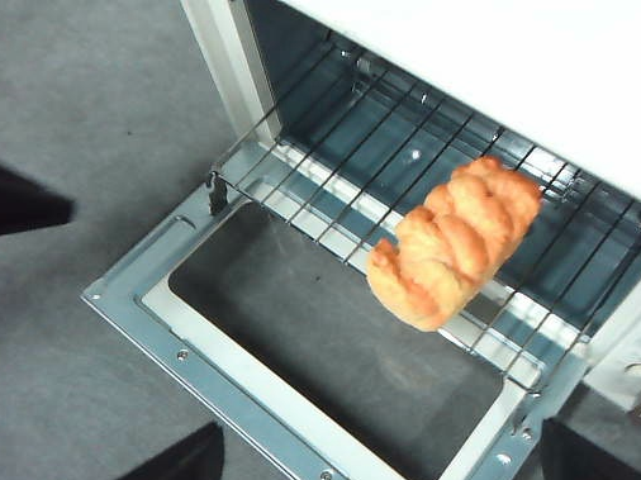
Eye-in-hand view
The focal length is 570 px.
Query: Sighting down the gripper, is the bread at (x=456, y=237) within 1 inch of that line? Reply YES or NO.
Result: NO
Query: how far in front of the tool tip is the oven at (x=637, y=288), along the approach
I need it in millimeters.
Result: 137 millimeters in the pointing direction.
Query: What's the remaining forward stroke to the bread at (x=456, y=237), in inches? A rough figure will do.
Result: 7 inches from the fingertips.
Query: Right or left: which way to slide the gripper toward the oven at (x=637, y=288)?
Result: Right, judging by the image.
